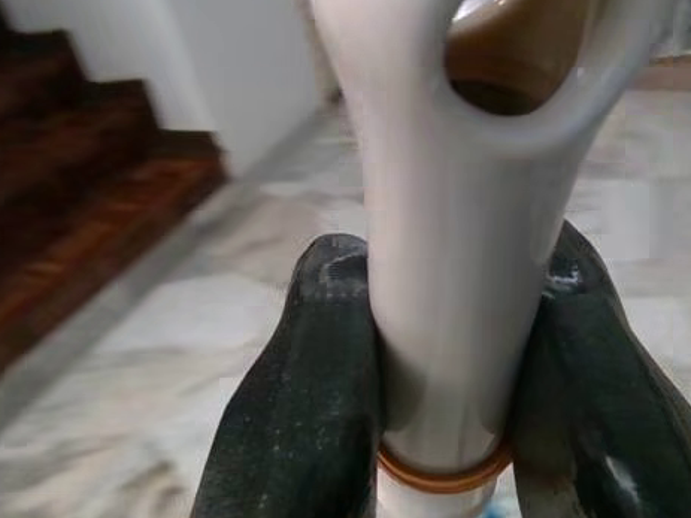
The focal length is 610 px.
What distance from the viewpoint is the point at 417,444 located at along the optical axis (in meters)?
0.085

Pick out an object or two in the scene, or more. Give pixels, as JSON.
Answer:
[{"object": "small brush", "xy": [464, 100]}]

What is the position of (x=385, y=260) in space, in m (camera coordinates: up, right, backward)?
(0.000, 0.004, -0.067)

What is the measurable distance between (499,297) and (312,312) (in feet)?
0.073

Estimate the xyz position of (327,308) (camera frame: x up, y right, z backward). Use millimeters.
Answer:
(-6, -2, -74)

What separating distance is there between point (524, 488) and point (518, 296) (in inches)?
1.13

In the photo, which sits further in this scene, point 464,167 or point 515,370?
point 515,370

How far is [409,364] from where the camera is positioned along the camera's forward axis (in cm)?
7.4

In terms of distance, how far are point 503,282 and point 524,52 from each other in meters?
0.024

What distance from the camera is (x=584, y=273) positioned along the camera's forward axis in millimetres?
78

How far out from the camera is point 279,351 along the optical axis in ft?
0.235

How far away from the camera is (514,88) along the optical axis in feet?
0.199

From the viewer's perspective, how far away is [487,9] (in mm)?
62

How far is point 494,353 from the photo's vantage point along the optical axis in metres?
0.071

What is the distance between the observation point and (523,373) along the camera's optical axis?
0.261 ft
